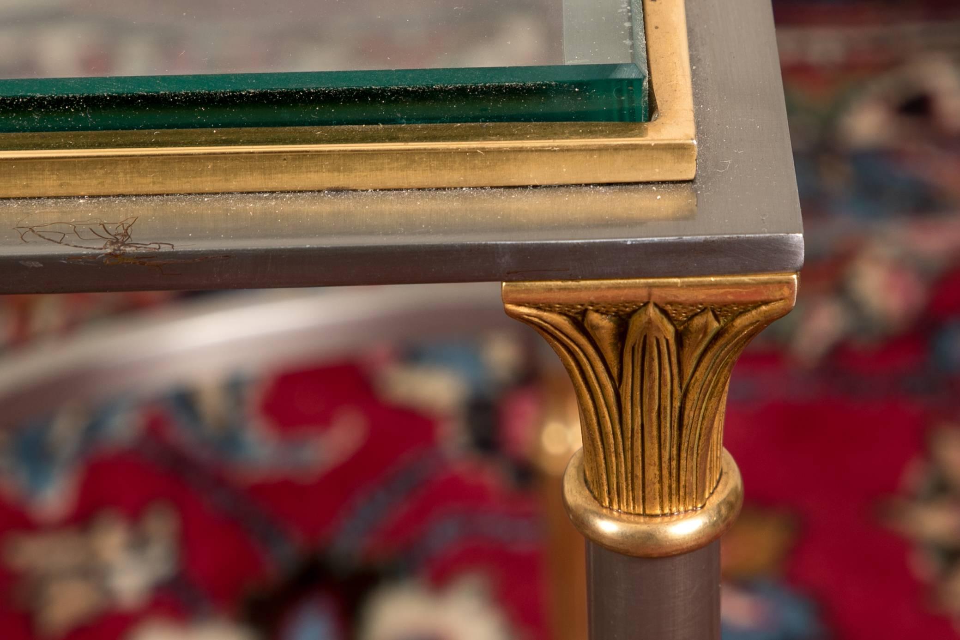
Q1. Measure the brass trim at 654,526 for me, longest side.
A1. Estimated 2.9 cm.

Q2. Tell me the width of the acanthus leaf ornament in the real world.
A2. It's about 3.8 cm across.

